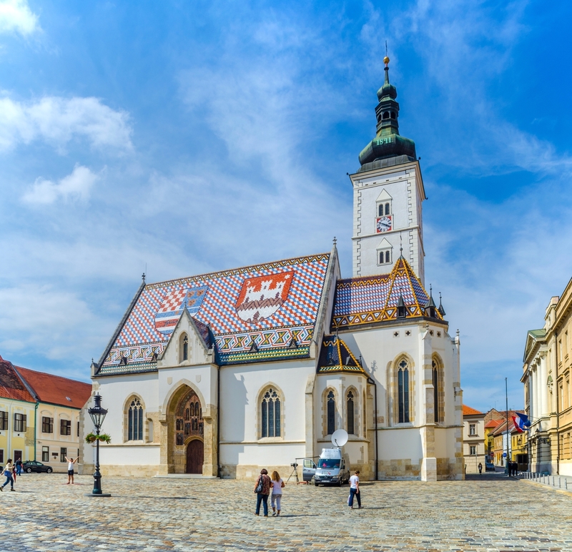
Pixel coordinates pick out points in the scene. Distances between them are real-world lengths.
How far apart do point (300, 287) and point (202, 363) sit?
8308 mm

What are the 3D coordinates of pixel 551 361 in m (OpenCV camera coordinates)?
(18.92, 6.09, 44.06)

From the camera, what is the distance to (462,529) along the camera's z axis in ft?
47.0

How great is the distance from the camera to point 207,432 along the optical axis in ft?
126

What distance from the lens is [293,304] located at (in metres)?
41.0

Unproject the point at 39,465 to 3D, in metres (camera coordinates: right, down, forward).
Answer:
(-19.86, 15.31, 49.88)

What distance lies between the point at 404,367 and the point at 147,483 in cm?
1634

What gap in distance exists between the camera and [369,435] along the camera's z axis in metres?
37.2

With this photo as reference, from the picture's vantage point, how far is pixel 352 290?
1673 inches

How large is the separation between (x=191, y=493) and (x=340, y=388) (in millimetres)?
12691

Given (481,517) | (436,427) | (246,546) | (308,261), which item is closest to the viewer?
(246,546)

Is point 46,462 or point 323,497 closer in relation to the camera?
point 323,497

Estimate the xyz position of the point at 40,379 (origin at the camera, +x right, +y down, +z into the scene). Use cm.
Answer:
(-2406, 1012, 6059)

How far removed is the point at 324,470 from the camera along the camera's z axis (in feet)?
100

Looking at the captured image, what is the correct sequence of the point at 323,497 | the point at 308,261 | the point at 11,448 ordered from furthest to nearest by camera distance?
1. the point at 11,448
2. the point at 308,261
3. the point at 323,497

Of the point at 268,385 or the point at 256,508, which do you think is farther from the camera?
the point at 268,385

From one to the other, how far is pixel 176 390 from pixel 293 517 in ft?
79.5

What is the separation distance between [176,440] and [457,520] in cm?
2732

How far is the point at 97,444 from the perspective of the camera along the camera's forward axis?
25.6 m

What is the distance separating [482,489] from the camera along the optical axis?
2836cm

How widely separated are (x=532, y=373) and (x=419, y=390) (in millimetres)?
25425

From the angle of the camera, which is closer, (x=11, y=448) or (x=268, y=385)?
(x=268, y=385)

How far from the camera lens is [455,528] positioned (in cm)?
1459
